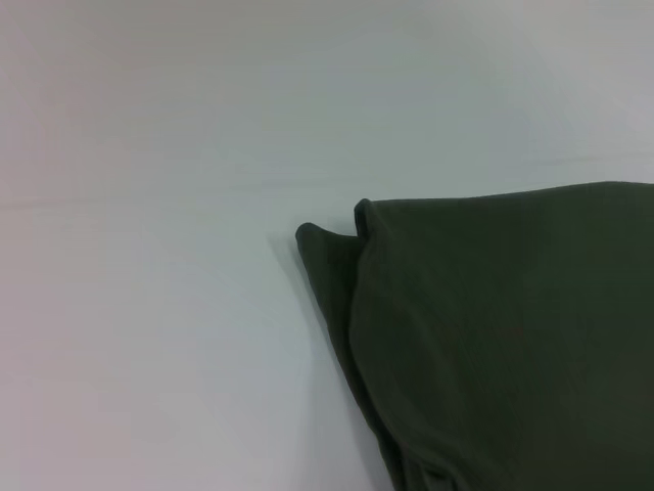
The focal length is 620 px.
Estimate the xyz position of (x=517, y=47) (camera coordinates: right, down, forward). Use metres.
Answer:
(0.190, -0.195, 0.607)

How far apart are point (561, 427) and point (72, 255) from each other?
0.25 metres

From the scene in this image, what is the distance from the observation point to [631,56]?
0.63 m

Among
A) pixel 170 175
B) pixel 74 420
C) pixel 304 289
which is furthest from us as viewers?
pixel 170 175

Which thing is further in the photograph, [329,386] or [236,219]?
[236,219]

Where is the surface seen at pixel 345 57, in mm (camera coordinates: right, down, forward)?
(22, -163, 533)

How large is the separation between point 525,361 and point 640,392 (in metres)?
0.06

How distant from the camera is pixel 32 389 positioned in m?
0.26

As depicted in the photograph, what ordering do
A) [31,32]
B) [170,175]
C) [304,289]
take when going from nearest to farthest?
1. [304,289]
2. [170,175]
3. [31,32]

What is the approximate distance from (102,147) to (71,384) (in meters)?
0.17

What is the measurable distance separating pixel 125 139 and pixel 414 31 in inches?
12.80

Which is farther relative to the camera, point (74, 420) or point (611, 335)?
point (611, 335)

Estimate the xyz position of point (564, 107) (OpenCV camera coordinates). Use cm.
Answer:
(20.3, -11.8, 52.3)

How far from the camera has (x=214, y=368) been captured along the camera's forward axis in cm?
28.1

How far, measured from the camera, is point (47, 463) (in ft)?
0.79

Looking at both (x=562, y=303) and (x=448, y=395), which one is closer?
(x=448, y=395)

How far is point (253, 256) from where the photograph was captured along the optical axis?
0.34 m

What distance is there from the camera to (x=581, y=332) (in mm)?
327

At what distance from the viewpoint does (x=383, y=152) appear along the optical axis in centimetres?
43.0

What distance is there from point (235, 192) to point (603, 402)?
226mm

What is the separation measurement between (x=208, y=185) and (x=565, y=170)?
25.4cm

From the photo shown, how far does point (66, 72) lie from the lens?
1.468 feet

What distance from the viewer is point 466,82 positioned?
53.2 centimetres
